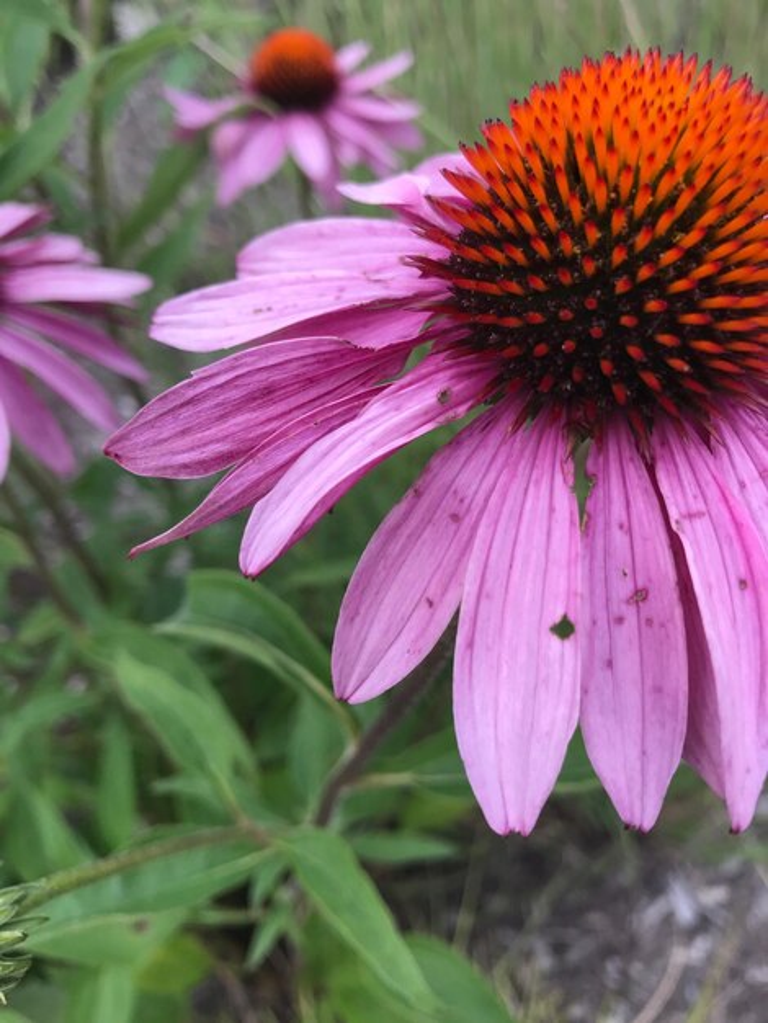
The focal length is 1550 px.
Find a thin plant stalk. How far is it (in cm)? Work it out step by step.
Pixel: (383, 728)
Endpoints: (314, 822), (453, 628)
Apparent size = √((453 - 314)² + (822 - 628)²) = 239 px
True size ≈ 3.8 cm
Distance from the camera = focal length · true size / apparent size = 1550 · 3.8 / 239 = 24.6 cm
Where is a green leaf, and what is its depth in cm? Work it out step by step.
Pixel: (162, 883)
Endpoints: (46, 912), (267, 853)
Apparent size = √((267 - 46)² + (912 - 853)²) = 229 px
True size ≈ 3.8 cm
Distance from the camera = focal length · true size / apparent size = 1550 · 3.8 / 229 = 25.7 cm
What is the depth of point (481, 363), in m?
0.23
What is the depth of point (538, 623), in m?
0.21
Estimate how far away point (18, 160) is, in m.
0.31
